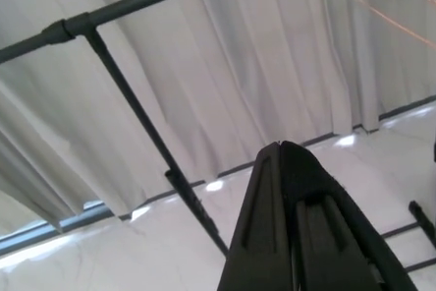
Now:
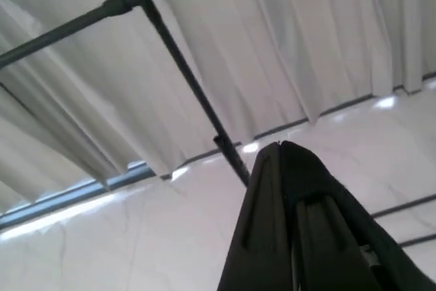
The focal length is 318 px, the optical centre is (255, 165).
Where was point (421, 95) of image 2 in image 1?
[379, 134]
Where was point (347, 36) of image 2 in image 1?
[306, 78]
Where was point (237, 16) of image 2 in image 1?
[199, 56]
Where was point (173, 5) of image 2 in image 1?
[135, 43]
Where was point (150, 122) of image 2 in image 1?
[110, 160]
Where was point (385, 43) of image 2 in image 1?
[342, 85]
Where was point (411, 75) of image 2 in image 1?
[369, 114]
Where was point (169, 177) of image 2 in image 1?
[128, 217]
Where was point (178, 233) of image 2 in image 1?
[134, 278]
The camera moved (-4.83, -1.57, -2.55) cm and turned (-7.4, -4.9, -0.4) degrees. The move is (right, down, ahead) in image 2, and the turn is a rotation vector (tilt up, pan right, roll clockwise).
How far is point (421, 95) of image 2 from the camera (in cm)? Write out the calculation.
In image 1: (379, 134)
Lens distortion: small
With the camera's turn undone = (379, 134) rotated by (7.4, 4.9, 0.4) degrees = (415, 91)
Shift in x = 415 - 421 = -6 px, too small to triangulate
Depth by eye: about 165.9 cm
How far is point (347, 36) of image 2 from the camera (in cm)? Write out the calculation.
In image 1: (306, 78)
Lens distortion: small
With the camera's turn undone = (306, 78) rotated by (7.4, 4.9, 0.4) degrees = (338, 30)
Shift in x = 338 - 347 = -9 px, too small to triangulate
Depth by eye: about 155.1 cm
